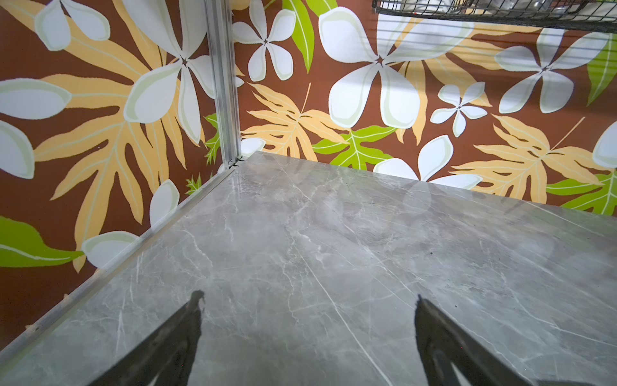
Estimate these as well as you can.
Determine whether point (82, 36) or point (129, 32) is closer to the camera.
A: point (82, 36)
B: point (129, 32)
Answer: A: point (82, 36)
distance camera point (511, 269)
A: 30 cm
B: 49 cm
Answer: A: 30 cm
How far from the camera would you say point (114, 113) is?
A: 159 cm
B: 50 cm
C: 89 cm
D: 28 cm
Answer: D: 28 cm
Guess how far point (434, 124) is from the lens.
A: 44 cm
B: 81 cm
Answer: A: 44 cm
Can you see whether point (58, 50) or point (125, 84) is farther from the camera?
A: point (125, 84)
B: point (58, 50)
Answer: A: point (125, 84)
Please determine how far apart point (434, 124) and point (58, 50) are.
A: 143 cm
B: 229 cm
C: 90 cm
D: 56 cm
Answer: D: 56 cm
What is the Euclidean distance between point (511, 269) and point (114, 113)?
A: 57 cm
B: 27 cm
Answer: A: 57 cm
